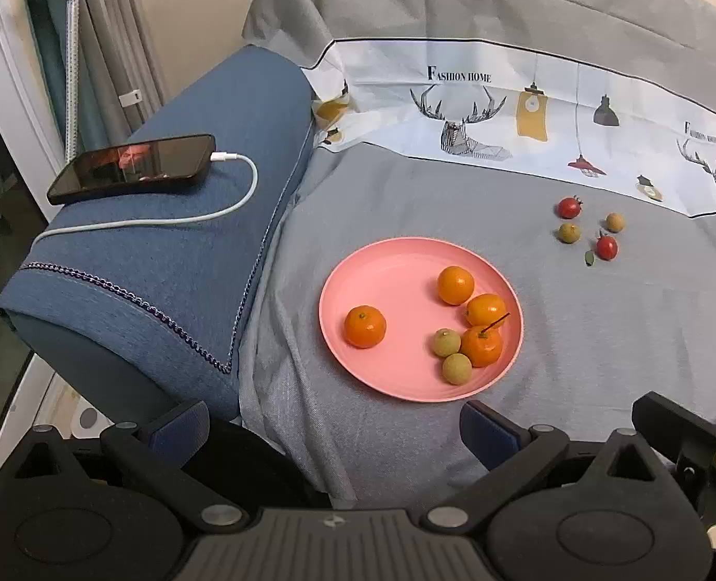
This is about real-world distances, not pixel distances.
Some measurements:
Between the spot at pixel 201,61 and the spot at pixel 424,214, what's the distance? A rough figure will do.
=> 31 inches
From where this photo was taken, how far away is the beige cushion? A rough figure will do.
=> I can't see the beige cushion here.
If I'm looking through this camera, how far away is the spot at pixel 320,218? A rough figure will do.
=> 18 inches
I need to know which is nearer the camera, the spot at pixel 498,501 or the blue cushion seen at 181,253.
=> The spot at pixel 498,501
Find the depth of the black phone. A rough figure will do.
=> 11 inches
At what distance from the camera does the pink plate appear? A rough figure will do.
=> 16 inches
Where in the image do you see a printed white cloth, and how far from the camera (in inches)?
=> 503,114, 26 inches
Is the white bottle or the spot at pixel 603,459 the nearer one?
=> I don't see any white bottle in this image.
